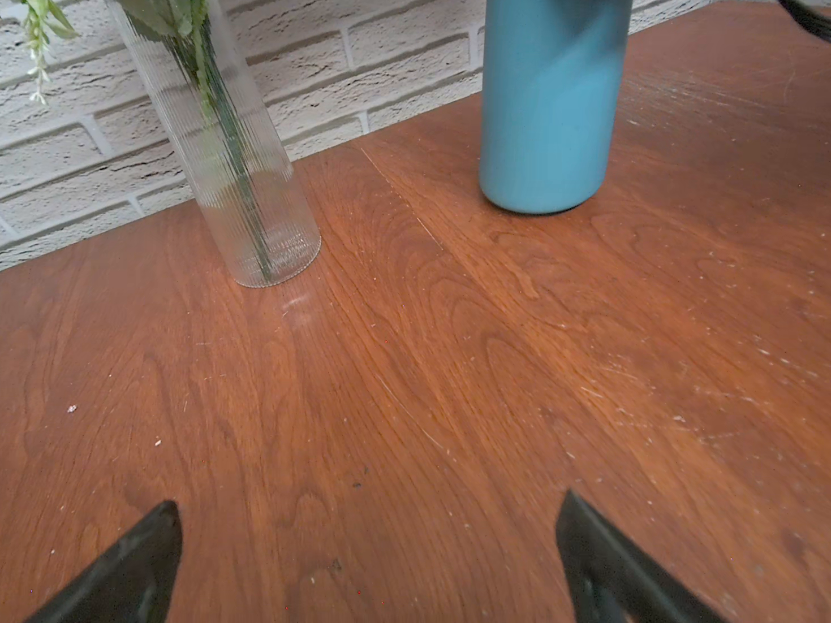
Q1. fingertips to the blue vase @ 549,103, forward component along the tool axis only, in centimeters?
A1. 22.3 centimeters

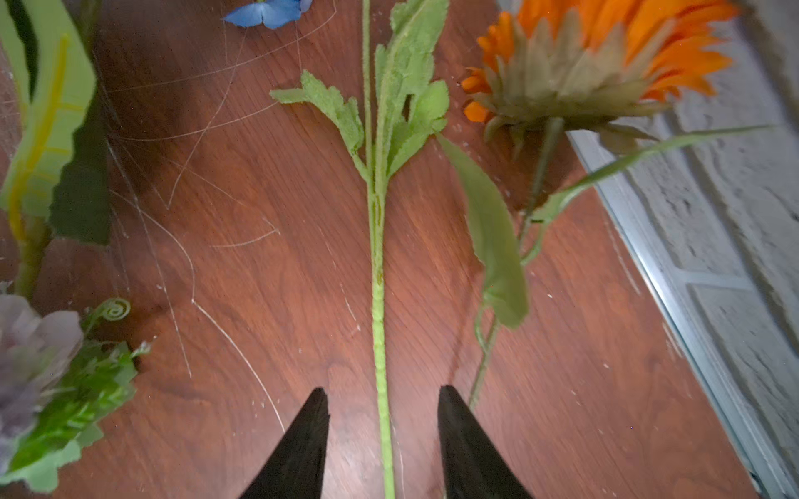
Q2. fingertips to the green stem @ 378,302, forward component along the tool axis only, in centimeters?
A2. 8.0 centimeters

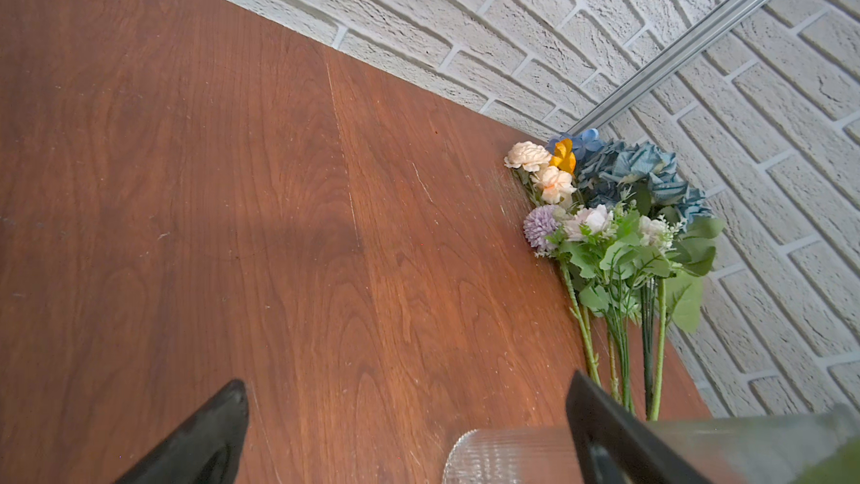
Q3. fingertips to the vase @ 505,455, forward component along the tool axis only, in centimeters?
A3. 6.9 centimeters

